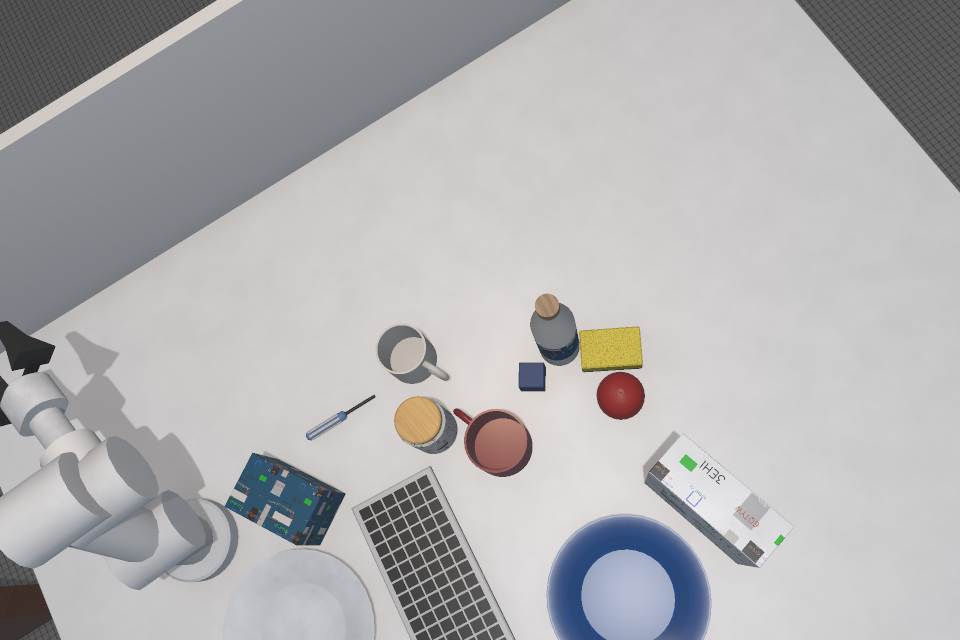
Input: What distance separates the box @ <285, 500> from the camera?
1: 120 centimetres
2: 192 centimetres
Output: 1
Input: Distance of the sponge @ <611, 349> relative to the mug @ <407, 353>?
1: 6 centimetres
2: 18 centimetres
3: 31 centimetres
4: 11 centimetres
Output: 3
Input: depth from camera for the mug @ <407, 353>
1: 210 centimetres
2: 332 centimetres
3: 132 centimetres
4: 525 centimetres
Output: 3
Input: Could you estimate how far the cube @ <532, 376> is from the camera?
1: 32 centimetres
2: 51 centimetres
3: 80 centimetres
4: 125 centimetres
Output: 4
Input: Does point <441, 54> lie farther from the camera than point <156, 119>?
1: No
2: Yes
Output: 2
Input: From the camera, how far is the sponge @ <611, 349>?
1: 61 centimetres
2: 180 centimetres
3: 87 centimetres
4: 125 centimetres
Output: 4
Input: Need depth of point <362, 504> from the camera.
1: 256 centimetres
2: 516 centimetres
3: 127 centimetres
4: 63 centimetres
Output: 3
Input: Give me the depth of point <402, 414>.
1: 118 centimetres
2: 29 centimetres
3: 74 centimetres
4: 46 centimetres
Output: 1
